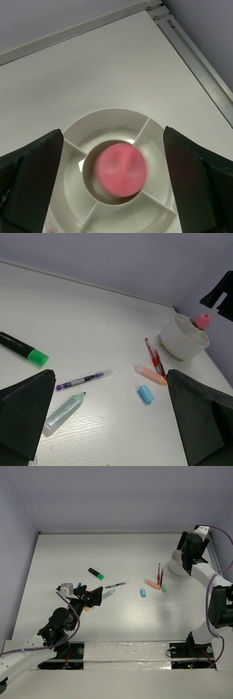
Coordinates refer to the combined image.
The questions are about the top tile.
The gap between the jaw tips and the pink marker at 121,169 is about 3.1 cm.
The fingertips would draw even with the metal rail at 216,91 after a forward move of 18.2 cm.
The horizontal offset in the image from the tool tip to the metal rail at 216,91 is 17.9 cm to the right.
